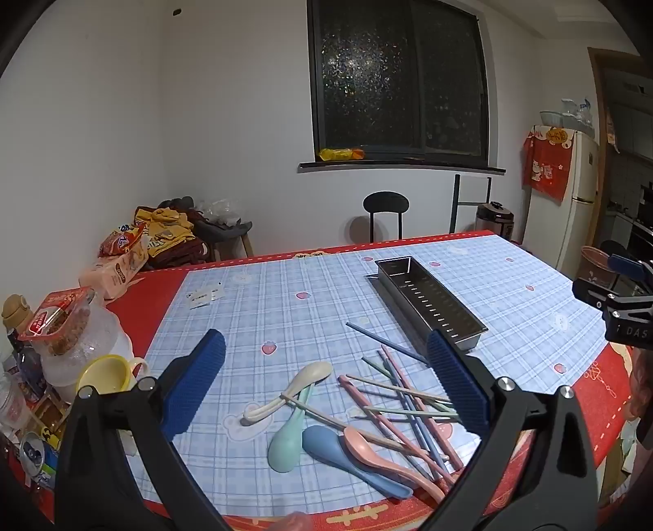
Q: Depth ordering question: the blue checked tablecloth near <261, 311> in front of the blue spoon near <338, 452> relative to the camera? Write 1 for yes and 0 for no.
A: 0
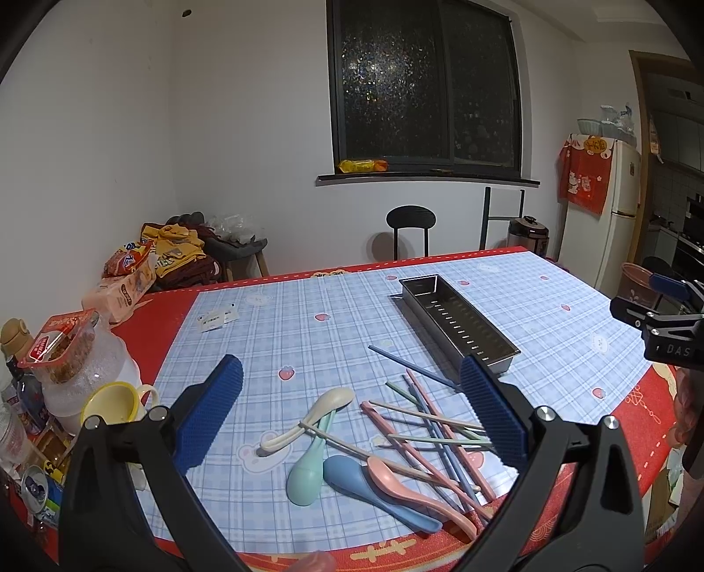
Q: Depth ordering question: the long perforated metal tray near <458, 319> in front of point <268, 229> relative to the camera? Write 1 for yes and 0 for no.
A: 1
